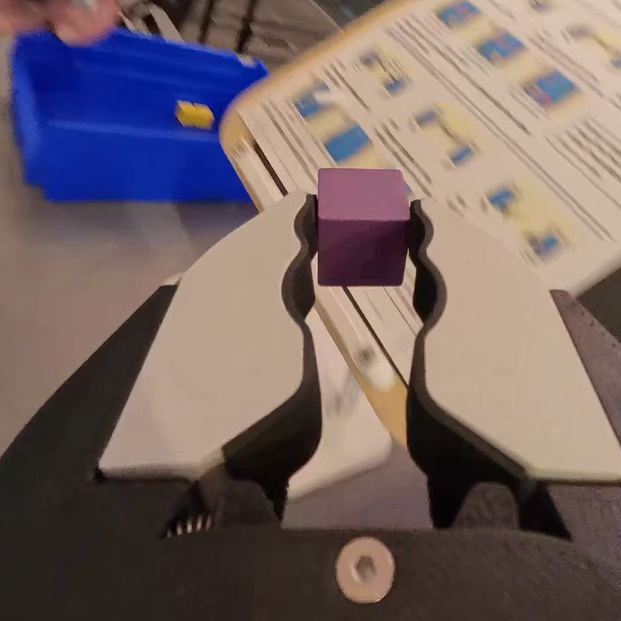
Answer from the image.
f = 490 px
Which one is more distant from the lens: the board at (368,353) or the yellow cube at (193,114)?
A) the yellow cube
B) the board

A

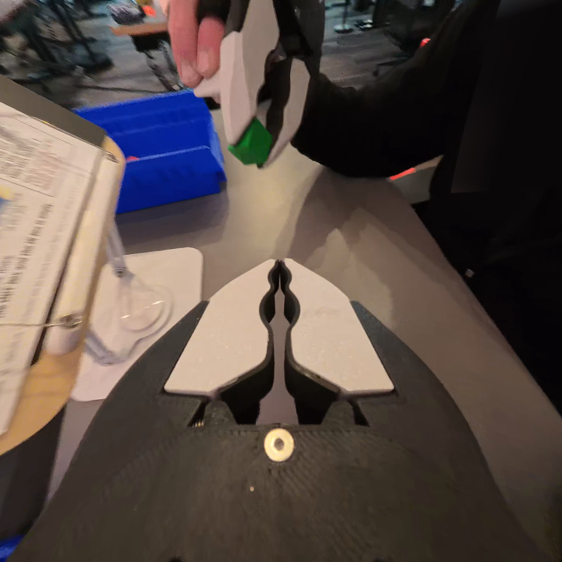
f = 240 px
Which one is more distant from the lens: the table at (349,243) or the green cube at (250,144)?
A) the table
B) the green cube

A

